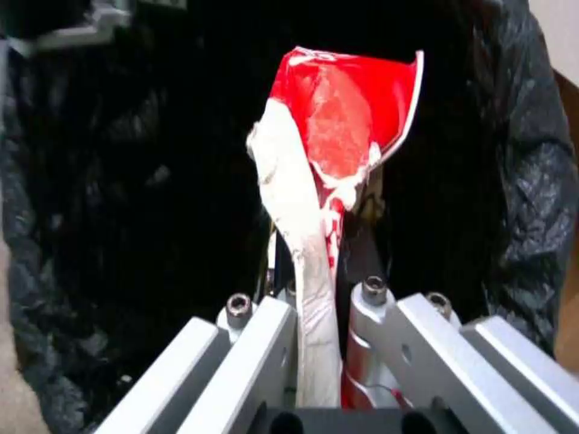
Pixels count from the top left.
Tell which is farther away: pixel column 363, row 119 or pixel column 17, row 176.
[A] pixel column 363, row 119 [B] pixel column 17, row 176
[B] pixel column 17, row 176
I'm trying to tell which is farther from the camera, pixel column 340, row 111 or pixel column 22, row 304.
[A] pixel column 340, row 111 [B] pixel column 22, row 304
[B] pixel column 22, row 304
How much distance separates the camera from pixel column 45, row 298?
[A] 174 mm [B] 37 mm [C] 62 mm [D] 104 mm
[A] 174 mm
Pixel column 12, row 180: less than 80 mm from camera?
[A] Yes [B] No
[B] No
